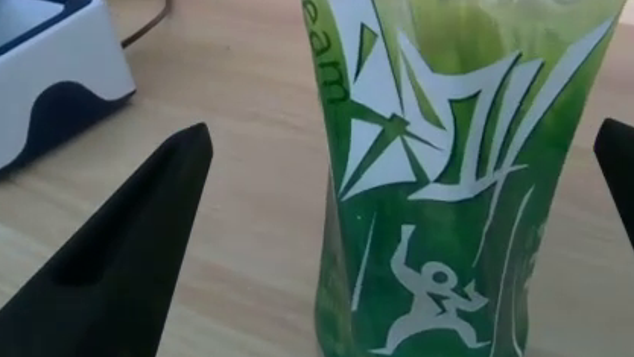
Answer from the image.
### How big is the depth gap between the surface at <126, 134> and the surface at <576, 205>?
7.5 cm

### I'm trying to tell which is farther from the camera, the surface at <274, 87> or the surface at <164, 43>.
the surface at <164, 43>

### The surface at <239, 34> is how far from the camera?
43.8 cm

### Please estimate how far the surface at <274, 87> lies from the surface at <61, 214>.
15.9 cm

